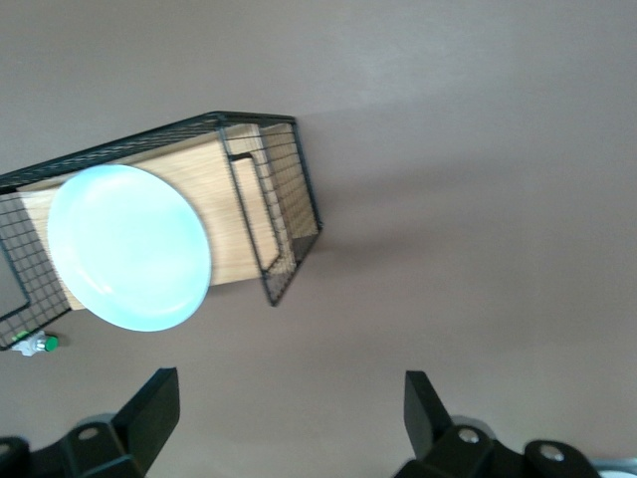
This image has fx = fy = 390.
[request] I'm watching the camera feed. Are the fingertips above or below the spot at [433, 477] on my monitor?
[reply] Above.
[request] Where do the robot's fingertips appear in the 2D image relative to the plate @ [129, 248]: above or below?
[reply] Below.
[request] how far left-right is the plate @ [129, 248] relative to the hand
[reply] 19.5 cm to the left.
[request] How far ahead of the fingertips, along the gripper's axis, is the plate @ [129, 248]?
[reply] Approx. 26.1 cm.
